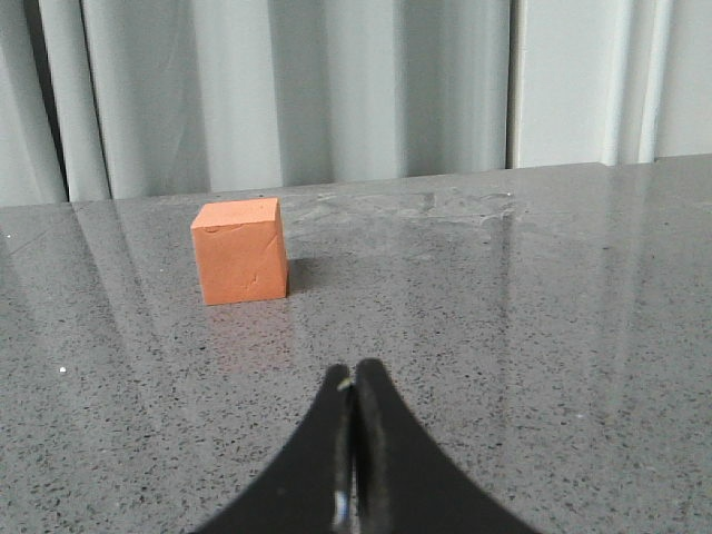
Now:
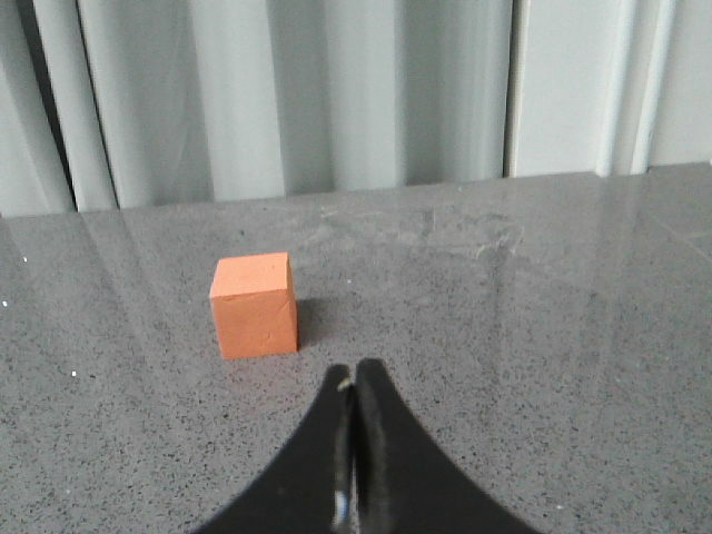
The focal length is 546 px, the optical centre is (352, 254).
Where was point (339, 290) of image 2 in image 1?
[334, 251]
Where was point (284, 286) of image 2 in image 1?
[271, 219]
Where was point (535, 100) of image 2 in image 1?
[536, 87]
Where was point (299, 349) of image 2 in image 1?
[288, 296]
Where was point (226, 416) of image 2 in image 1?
[203, 348]
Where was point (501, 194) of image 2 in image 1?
[504, 179]
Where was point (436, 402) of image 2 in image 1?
[436, 333]
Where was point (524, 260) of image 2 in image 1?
[530, 225]
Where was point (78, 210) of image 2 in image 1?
[70, 201]
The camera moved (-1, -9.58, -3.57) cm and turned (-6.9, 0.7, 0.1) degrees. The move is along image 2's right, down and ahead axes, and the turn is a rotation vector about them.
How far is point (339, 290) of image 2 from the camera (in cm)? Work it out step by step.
In image 1: (334, 251)
Lens distortion: small
Corrected for the turn = (334, 251) rotated by (6.9, -0.7, -0.1) degrees = (327, 185)
Shift in y = 185 - 290 = -105 px
Pixels from centre = 185 - 254 = -69 px
Depth = (focal length * move down - pixels from centre * move ahead) / shift = (546 * (-9.58) - (-69) * (-3.57)) / (-105) = (-5230.68 - 246.33) / (-105) = -5477.01 / (-105) = 52.2 cm
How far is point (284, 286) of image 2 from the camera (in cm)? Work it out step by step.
In image 1: (271, 219)
Lens distortion: small
Corrected for the turn = (271, 219) rotated by (6.9, -0.7, -0.1) degrees = (263, 152)
Shift in y = 152 - 286 = -134 px
Pixels from centre = 152 - 254 = -102 px
Depth = (focal length * move down - pixels from centre * move ahead) / shift = (546 * (-9.58) - (-102) * (-3.57)) / (-134) = (-5230.68 - 364.14) / (-134) = -5594.82 / (-134) = 41.8 cm
